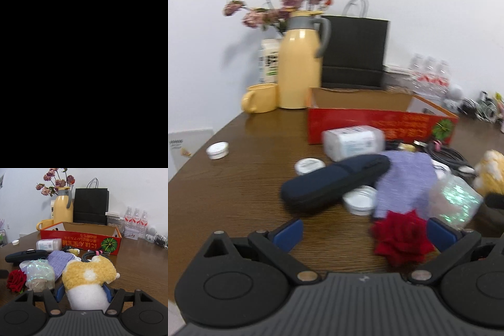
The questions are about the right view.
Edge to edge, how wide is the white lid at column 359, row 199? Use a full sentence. The true width of the white lid at column 359, row 199 is 3.7 cm.
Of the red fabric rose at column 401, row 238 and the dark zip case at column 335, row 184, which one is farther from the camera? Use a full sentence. Seen from the camera, of the dark zip case at column 335, row 184 and the red fabric rose at column 401, row 238 the further one is the dark zip case.
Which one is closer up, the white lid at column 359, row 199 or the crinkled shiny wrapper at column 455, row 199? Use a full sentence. Comparing how far the white lid at column 359, row 199 and the crinkled shiny wrapper at column 455, row 199 are from the camera, the nearer is the crinkled shiny wrapper.
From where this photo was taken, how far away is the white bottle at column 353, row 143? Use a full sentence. The white bottle at column 353, row 143 lies at roughly 29.1 cm from the camera.
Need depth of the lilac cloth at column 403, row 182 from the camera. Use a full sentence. From where the picture was taken, the lilac cloth at column 403, row 182 is about 26.2 cm away.
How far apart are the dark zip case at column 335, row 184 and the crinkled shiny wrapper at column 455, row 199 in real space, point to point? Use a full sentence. The real-world distance between the dark zip case at column 335, row 184 and the crinkled shiny wrapper at column 455, row 199 is approximately 12.3 cm.
